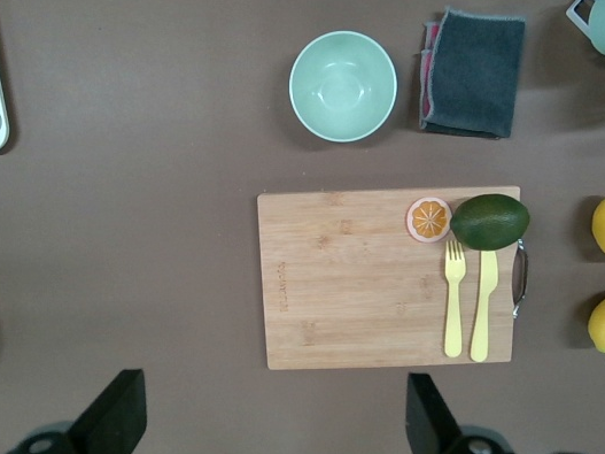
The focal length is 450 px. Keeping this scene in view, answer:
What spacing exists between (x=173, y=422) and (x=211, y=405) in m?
0.062

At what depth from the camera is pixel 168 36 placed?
53.7 centimetres

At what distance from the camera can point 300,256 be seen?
0.570 m

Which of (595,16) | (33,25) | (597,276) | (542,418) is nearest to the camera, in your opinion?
(595,16)

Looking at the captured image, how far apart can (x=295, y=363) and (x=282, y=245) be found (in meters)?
0.164

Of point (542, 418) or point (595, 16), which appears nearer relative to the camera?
point (595, 16)

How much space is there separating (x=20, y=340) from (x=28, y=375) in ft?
0.171

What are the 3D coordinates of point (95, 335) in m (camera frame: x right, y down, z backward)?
(-0.284, 0.148, -0.613)

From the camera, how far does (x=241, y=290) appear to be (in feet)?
1.950

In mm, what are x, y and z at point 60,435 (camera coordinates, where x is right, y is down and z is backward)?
(-62, 53, -114)

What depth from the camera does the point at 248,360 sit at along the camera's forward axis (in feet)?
2.011

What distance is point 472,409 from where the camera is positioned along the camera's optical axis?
61.6cm

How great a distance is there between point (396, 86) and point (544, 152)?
0.218m

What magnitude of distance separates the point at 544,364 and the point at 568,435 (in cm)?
11.6

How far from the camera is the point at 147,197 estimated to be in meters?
0.575

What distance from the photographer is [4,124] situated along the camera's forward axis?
0.557 meters

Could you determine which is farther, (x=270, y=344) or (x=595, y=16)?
(x=270, y=344)

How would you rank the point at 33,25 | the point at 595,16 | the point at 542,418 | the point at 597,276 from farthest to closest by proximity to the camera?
the point at 542,418 > the point at 597,276 > the point at 33,25 > the point at 595,16

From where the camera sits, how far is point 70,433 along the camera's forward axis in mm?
117

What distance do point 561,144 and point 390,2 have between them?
275mm

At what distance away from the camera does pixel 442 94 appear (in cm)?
51.2

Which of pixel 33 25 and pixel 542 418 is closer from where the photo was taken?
pixel 33 25

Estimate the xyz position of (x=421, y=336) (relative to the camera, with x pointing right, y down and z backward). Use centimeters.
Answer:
(15.8, 14.5, -58.8)
